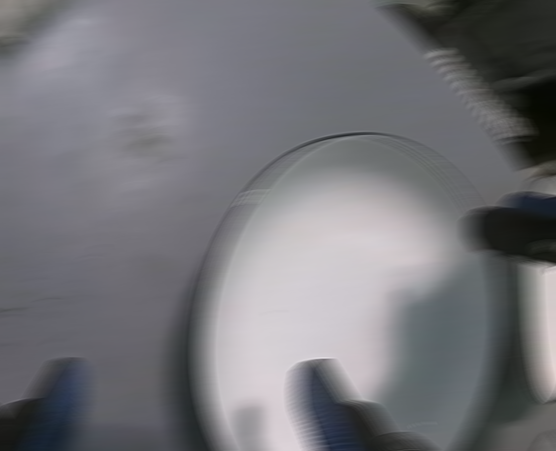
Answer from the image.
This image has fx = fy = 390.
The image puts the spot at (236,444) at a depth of 12 centimetres.
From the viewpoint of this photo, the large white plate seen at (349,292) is 17 centimetres away.
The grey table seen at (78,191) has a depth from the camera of 13 centimetres.
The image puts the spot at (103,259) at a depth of 14 centimetres.
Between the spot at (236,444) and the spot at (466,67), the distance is 75 centimetres.
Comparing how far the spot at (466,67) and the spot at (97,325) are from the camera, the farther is the spot at (466,67).
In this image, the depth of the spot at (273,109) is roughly 18 centimetres.
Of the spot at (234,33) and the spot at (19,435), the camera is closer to the spot at (19,435).
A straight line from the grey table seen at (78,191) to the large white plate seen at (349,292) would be 12 centimetres long.
